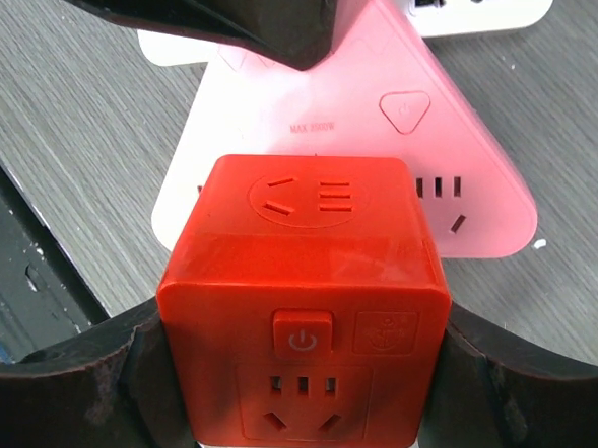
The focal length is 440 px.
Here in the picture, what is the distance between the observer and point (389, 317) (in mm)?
88

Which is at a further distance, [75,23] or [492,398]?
[75,23]

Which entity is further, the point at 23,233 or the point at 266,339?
the point at 23,233

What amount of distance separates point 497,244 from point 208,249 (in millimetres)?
108

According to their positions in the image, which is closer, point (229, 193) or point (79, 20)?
point (229, 193)

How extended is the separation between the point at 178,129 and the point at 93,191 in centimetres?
5.9

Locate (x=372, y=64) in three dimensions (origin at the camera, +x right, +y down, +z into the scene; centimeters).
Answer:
(2.3, -5.1, 13.8)

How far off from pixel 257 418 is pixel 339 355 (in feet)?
0.092

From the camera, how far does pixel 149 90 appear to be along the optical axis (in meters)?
0.223

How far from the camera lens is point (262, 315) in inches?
3.54

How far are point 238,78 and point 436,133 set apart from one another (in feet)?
0.226

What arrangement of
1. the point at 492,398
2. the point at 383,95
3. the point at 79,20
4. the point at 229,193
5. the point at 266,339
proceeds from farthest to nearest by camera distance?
the point at 79,20 > the point at 383,95 > the point at 229,193 > the point at 266,339 > the point at 492,398

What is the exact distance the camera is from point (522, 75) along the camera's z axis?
0.574ft

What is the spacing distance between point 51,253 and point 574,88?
0.268 metres

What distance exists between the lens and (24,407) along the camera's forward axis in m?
0.053

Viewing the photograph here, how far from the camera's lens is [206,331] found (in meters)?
0.093

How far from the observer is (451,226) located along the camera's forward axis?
0.155 metres

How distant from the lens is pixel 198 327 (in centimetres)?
9.3

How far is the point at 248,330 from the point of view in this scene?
92 millimetres

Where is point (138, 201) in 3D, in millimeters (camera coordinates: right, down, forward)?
(-82, -12, 228)

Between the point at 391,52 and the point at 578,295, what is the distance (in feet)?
0.410

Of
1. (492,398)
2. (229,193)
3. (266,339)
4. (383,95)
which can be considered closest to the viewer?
(492,398)

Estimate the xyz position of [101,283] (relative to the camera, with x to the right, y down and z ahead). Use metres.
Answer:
(-0.105, 0.032, 0.237)
